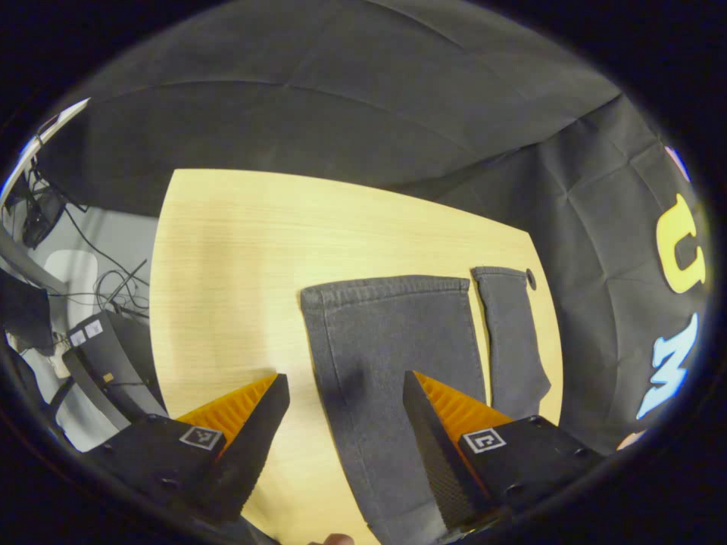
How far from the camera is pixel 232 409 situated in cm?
8.2

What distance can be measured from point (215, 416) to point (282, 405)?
0.067 meters

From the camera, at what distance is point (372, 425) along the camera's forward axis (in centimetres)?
17.6

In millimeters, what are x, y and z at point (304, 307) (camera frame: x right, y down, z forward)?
(-49, 33, 195)

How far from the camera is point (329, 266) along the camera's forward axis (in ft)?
0.741

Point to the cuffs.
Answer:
(388,288)

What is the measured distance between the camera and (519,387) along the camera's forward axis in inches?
12.20

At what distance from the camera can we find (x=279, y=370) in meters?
0.166

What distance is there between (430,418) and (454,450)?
2.9 centimetres

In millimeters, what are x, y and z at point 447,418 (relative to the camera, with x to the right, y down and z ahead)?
(39, 72, 83)

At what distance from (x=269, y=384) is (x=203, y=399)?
2.65 inches

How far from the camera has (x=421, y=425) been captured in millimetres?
91

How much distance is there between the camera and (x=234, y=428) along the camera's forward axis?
0.066m

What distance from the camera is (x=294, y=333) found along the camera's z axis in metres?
0.185
